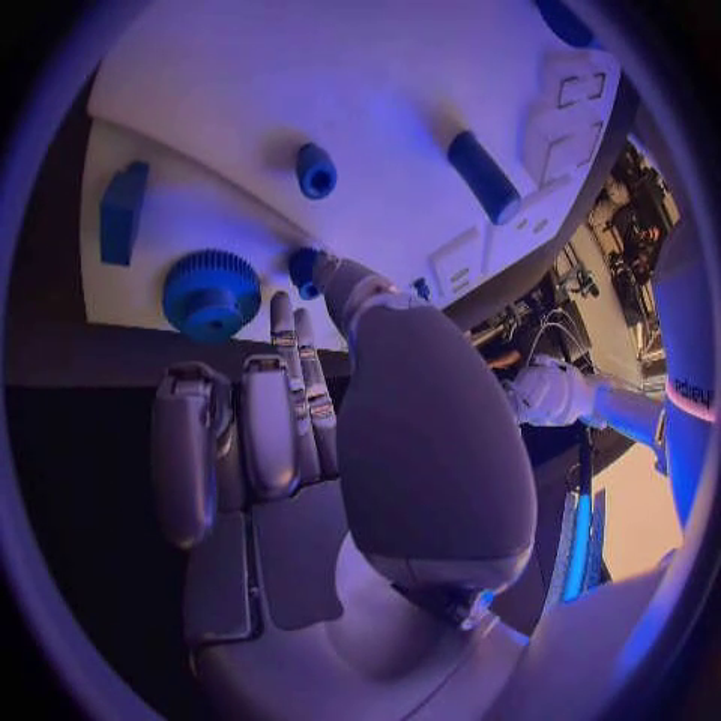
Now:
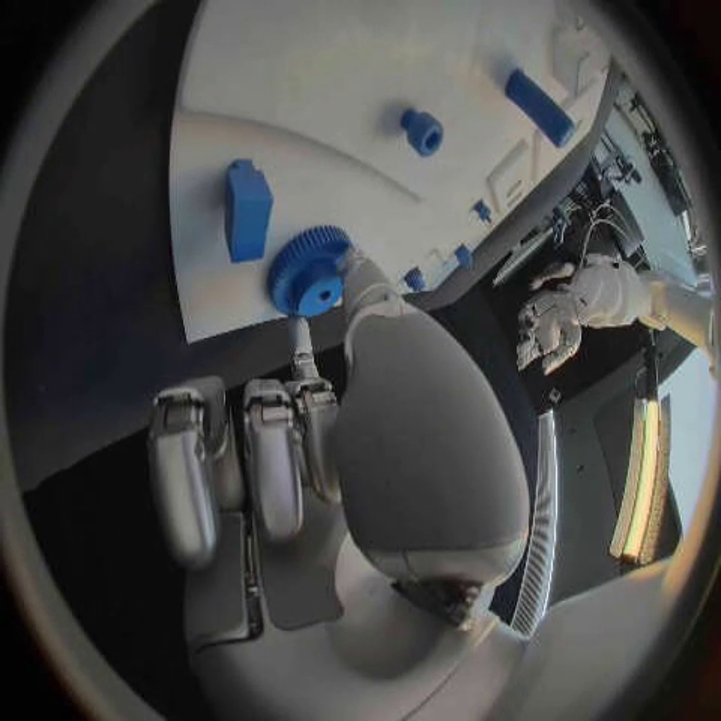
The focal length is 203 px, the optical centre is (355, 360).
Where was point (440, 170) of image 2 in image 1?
[361, 227]
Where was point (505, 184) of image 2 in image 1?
[449, 267]
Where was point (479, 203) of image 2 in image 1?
[420, 280]
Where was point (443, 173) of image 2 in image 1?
[366, 232]
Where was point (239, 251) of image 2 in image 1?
[107, 253]
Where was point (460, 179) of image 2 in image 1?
[391, 246]
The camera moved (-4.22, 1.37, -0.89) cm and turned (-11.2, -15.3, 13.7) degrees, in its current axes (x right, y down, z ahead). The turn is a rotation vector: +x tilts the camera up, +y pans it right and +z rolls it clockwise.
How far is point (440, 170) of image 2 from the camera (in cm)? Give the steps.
In image 1: (361, 227)
Lens distortion: too large to triangulate
Depth by eye ≈ 10.2 cm
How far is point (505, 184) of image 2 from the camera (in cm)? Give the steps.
In image 1: (449, 267)
Lens distortion: too large to triangulate
Depth by eye ≈ 14.6 cm
